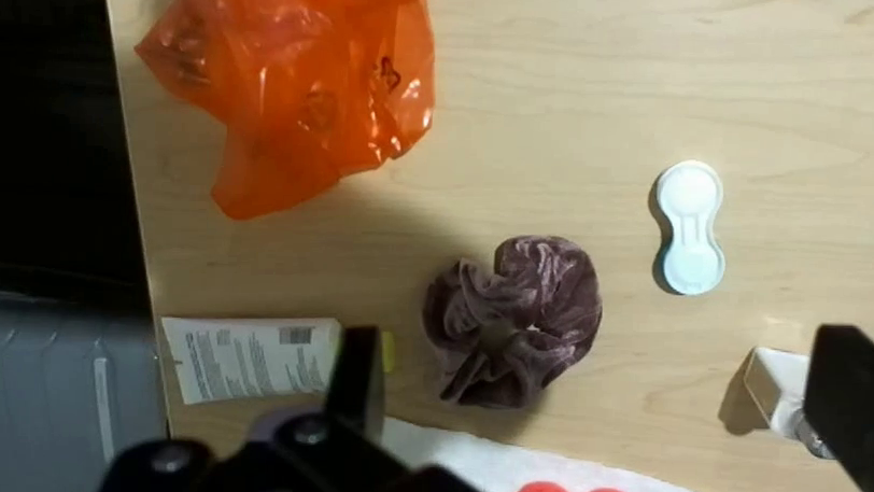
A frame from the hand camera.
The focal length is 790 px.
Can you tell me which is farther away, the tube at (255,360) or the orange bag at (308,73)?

the tube

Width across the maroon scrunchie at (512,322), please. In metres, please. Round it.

0.09 m

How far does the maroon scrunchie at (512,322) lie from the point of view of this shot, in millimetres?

380 mm

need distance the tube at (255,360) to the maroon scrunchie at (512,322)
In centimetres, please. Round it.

14 cm

